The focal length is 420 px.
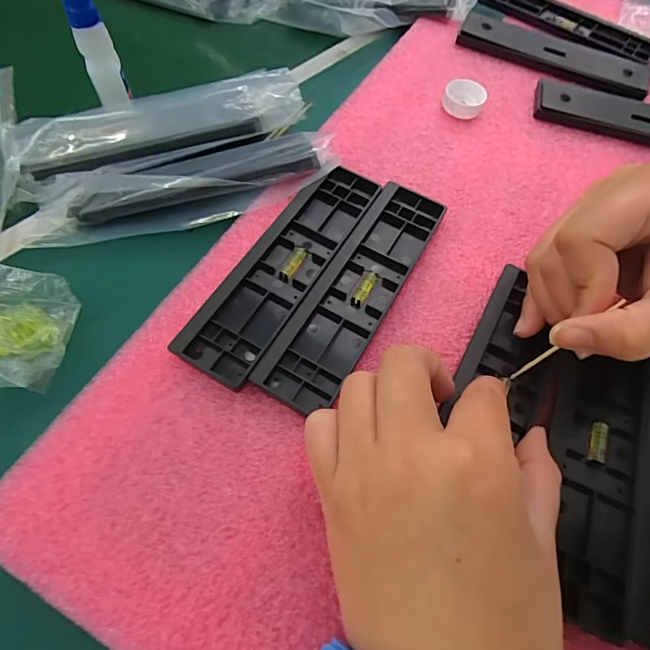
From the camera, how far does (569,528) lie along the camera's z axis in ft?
0.607

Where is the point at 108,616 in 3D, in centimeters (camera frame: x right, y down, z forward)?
(-8.5, 11.4, 16.5)

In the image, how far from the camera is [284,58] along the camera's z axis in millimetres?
447

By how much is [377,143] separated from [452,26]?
0.171 metres

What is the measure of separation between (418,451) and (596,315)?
10.4 centimetres

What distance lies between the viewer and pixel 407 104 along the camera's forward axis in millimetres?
324

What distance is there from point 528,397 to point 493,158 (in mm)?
180

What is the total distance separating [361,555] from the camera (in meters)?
0.142

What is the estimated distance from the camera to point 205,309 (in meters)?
0.224

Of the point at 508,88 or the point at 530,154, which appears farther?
the point at 508,88

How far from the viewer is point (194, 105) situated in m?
0.300

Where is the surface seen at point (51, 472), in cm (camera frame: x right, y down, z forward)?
(-12.1, 6.5, 18.7)

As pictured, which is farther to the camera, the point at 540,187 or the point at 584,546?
the point at 540,187

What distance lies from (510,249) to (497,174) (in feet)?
0.216

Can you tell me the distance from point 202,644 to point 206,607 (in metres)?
0.012

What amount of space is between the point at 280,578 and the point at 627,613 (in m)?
0.142

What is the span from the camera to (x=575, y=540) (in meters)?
0.183

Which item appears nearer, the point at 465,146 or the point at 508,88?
the point at 465,146

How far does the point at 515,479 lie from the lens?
0.134m

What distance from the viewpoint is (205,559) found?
17.6cm

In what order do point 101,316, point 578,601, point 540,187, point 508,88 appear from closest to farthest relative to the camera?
point 578,601 < point 101,316 < point 540,187 < point 508,88

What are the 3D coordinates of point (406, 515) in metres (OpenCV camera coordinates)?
(0.026, 0.060, 0.132)

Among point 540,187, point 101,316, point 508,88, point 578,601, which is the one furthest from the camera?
point 508,88
